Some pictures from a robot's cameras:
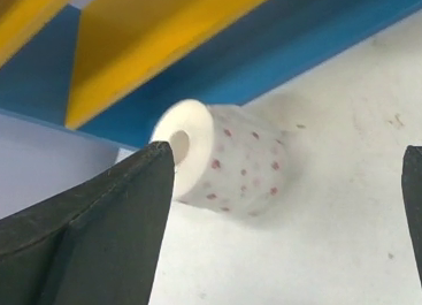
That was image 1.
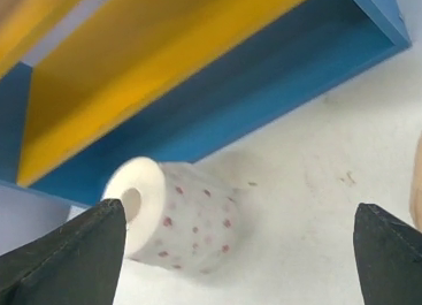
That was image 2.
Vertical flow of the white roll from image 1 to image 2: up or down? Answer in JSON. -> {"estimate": "down"}
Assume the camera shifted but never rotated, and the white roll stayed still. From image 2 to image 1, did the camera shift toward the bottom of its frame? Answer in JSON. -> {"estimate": "yes"}
